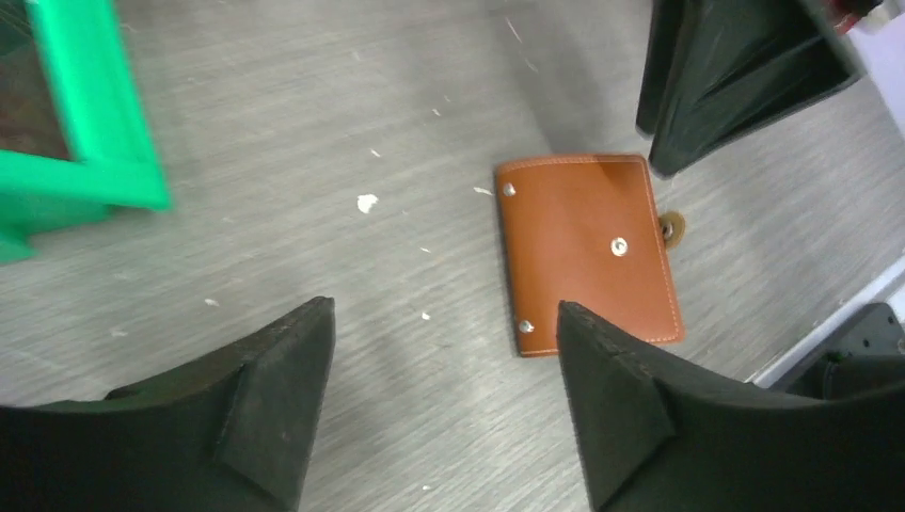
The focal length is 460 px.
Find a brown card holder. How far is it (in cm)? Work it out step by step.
Position in the image: (586, 251)
Endpoints: (509, 263), (663, 242)
Span in pixels = √((663 − 509)² + (263 − 242)²) = 155 px
True span ≈ 8.4 cm
Depth = focal length × true span / span in pixels = 460 × 8.4 / 155 = 24.9 cm
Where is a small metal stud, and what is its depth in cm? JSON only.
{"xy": [620, 245], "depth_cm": 24.0}
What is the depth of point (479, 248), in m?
0.244
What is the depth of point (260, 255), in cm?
20.5
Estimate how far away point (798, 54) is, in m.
0.174
